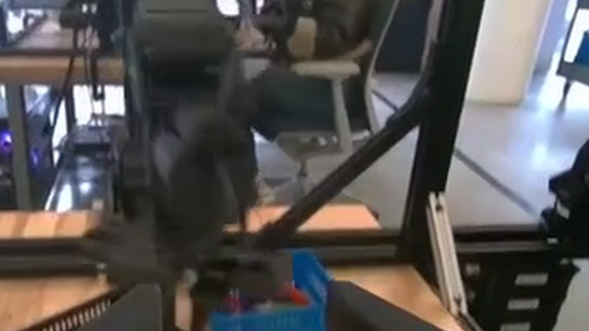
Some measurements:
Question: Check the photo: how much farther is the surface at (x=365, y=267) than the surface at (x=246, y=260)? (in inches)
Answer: 13.6 in

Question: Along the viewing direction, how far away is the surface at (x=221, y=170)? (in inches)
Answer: 14.3 in

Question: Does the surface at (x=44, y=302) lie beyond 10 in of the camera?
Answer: yes

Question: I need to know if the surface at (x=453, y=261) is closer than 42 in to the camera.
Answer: yes

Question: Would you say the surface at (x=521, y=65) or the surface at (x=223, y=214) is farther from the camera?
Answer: the surface at (x=521, y=65)

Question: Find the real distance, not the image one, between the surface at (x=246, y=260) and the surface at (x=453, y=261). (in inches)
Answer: 14.9 in

